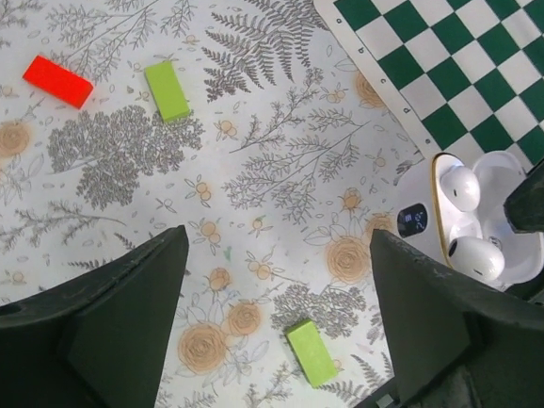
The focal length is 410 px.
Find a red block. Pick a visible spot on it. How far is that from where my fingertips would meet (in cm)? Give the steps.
Where the fingertips would meet: pixel (277, 237), depth ~ 14.9 cm
Red block: pixel (47, 75), depth ~ 34.2 cm
Forward = object depth - fingertip depth = 34.2 - 14.9 = 19.3 cm
Right of the fingertips ~ -19.9 cm
Down from the fingertips ~ -11.3 cm
Straight-line distance = sqrt(forward**2 + right**2 + down**2) = sqrt(19.3**2 + (-19.9)**2 + (-11.3)**2) = 29.9 cm
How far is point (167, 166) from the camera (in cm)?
35.7
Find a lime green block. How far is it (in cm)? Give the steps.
Location: (305, 339)
Edges: (297, 324), (325, 382)
Span in the image = sqrt((325 - 297)**2 + (382 - 324)**2) = 64 px
True span ~ 5.3 cm
Distance from the camera = focal length * true span / span in the image = 410 * 5.3 / 64 = 34.0 cm
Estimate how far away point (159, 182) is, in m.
0.35
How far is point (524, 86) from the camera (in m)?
0.43
